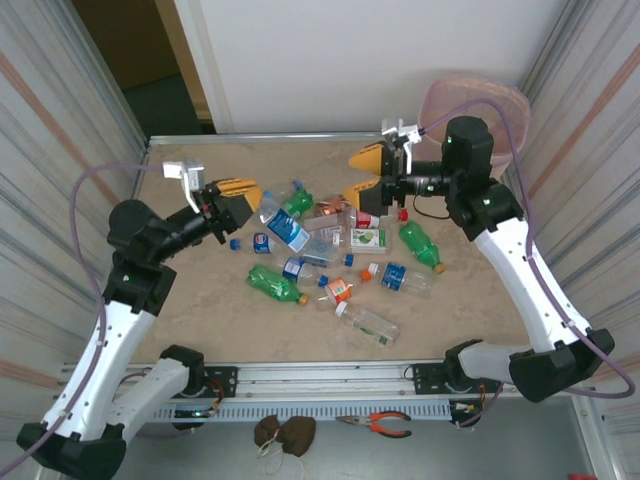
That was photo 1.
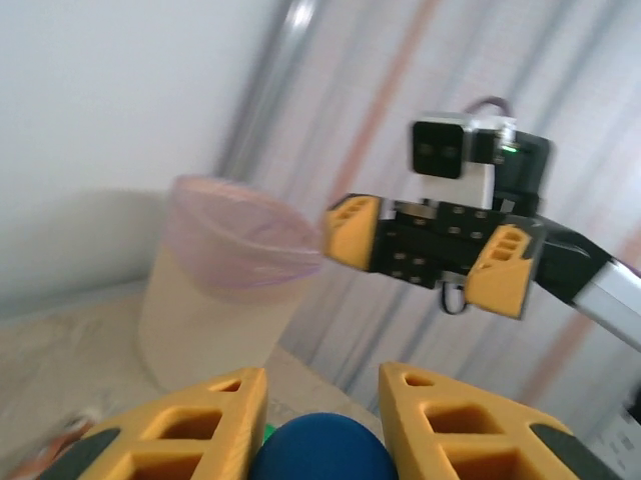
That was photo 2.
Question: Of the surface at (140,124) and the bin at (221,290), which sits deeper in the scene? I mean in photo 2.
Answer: the surface at (140,124)

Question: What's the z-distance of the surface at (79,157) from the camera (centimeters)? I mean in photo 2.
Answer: 67.4 cm

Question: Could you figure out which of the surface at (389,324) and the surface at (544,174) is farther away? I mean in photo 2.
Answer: the surface at (389,324)

